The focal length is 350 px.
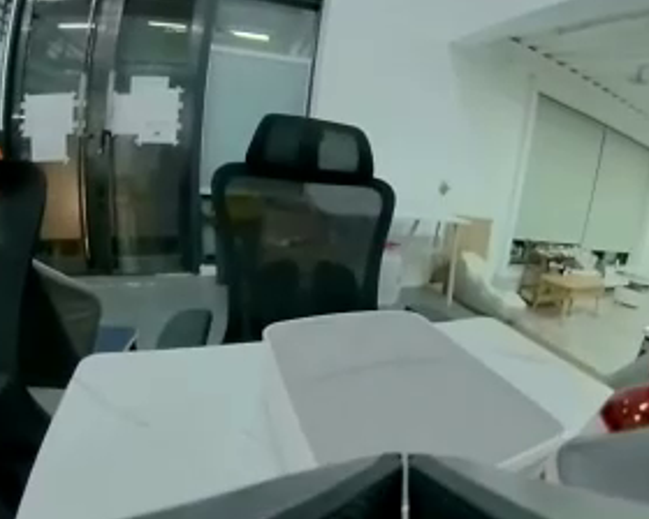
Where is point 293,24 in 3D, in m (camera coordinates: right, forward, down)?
(-0.333, 2.739, -1.980)

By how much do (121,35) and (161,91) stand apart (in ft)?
1.812

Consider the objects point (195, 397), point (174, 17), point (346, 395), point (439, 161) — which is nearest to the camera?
point (346, 395)

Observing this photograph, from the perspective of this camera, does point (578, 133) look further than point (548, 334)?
Yes

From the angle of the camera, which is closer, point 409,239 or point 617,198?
point 409,239

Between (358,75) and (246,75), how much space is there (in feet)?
2.954

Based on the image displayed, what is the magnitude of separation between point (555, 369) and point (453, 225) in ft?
8.882

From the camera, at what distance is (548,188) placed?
3687 mm

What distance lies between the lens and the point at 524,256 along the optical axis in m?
3.832

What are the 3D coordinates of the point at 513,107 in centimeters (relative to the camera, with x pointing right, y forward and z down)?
(188.3, 314.4, -163.1)

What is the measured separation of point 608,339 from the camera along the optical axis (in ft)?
8.470

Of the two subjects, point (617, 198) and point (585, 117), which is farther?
point (617, 198)

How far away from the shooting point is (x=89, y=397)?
1.180 ft

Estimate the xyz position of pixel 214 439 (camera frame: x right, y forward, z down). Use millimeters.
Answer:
(-114, 322, 173)

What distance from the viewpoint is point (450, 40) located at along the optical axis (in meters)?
2.784

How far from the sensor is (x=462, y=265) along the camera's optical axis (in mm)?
2958

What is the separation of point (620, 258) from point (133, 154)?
6668 millimetres

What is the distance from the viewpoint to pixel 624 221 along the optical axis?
428.9cm

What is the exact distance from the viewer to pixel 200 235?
3011 mm

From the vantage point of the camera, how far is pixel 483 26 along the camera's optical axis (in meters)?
2.347

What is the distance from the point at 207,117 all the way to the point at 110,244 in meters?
1.284

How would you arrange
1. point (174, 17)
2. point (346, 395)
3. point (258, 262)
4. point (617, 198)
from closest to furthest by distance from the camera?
point (346, 395)
point (258, 262)
point (174, 17)
point (617, 198)

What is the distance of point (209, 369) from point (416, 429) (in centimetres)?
29.8
